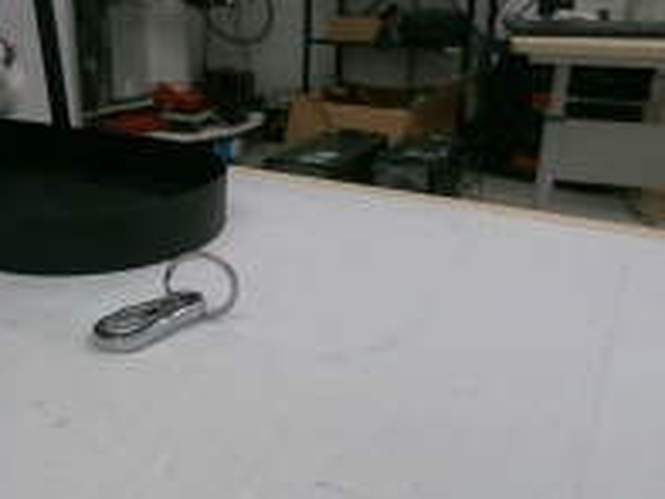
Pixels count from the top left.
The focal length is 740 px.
Along the viewing direction, how far away is the spot at (463, 239)? Reply in plain English.
Answer:
Its depth is about 15.5 in.
Is the spot at (517, 201) or is the spot at (564, 378) the farther one from the camera? Reply in plain English.
Answer:
My answer is the spot at (517, 201).
Need to know the nearer one: the spot at (571, 402) or the spot at (117, 188). Reply in plain English.
Answer:
That would be the spot at (571, 402).
How far is the spot at (517, 201) located from the spot at (463, 239)? Reply in plain English.
Answer:
They're about 94.0 in apart.
need distance the spot at (571, 402) to the spot at (106, 32)
Reply in plain English.
Answer:
Approximately 124.9 in.
How far does the spot at (344, 439) lie from the point of view of this shot? Reply in plain English.
Answer:
About 8.8 in from the camera.
depth of the spot at (106, 32)
Reply in plain English.
Answer:
The camera is 121.5 in from the spot at (106, 32).
